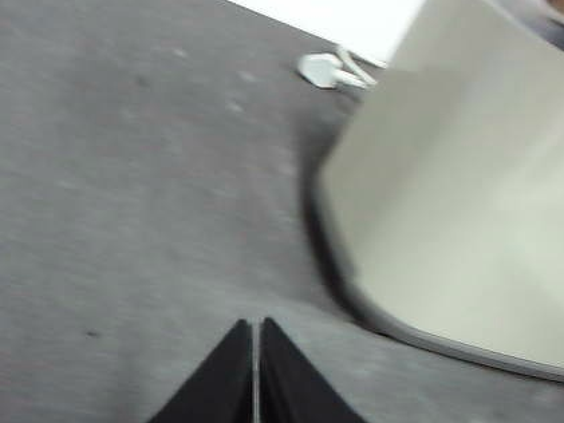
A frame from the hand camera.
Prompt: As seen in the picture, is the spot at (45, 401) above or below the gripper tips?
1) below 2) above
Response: 1) below

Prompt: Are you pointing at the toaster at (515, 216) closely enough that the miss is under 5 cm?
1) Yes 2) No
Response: 2) No

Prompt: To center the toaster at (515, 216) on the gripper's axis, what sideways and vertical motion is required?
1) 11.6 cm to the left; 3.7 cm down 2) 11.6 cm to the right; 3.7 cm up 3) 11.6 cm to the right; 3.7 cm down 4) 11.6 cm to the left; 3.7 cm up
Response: 3) 11.6 cm to the right; 3.7 cm down

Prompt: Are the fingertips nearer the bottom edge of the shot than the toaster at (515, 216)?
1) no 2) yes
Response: 2) yes

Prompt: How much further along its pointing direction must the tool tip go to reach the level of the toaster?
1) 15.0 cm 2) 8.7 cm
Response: 1) 15.0 cm

